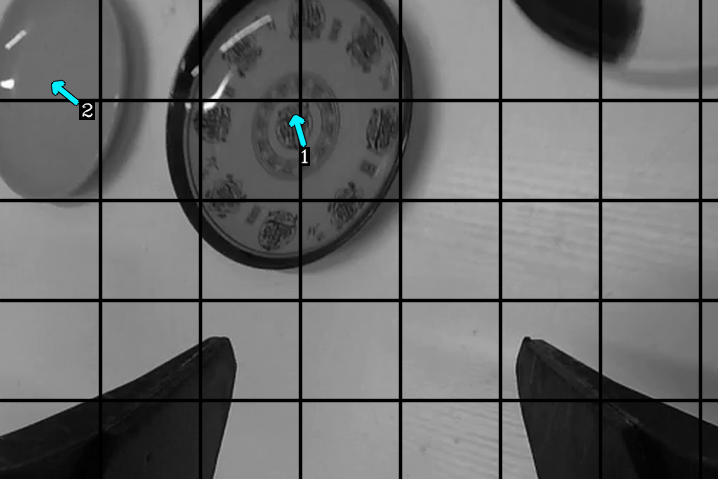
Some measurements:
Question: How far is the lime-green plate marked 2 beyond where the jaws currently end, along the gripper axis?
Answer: 26.4cm.

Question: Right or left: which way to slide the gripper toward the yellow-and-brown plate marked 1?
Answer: Left.

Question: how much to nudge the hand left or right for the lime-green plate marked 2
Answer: Left by 22.0cm.

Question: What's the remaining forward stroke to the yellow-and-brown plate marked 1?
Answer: 16.7cm.

